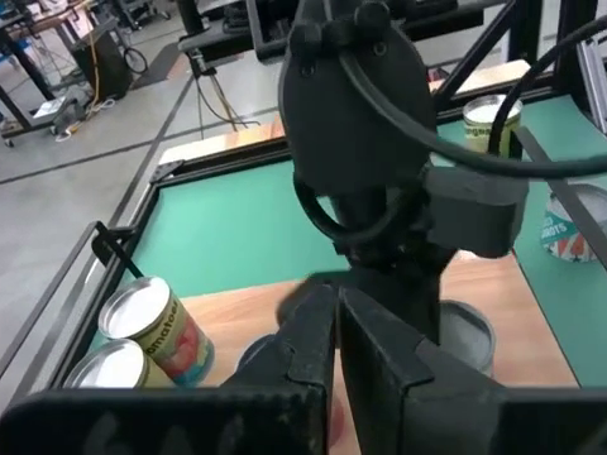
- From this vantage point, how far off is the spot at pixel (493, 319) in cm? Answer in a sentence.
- The distance from the camera to the spot at pixel (493, 319) is 36.1 centimetres.
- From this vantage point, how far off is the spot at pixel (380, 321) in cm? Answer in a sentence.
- The distance from the camera to the spot at pixel (380, 321) is 8.2 centimetres.
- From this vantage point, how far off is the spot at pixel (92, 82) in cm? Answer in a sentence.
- The distance from the camera to the spot at pixel (92, 82) is 422.7 centimetres.
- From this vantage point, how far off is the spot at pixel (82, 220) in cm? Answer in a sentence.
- The distance from the camera to the spot at pixel (82, 220) is 264.0 centimetres.
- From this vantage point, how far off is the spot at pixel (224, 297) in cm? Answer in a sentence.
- The distance from the camera to the spot at pixel (224, 297) is 47.1 centimetres.
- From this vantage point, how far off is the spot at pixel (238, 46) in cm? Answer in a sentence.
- The distance from the camera to the spot at pixel (238, 46) is 102.0 centimetres.
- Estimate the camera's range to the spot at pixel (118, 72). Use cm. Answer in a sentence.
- In this image, the depth of the spot at pixel (118, 72) is roughly 429.6 centimetres.
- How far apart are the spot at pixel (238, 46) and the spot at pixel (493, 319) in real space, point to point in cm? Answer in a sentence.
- As the crow flies, the spot at pixel (238, 46) to the spot at pixel (493, 319) is 91.0 centimetres.
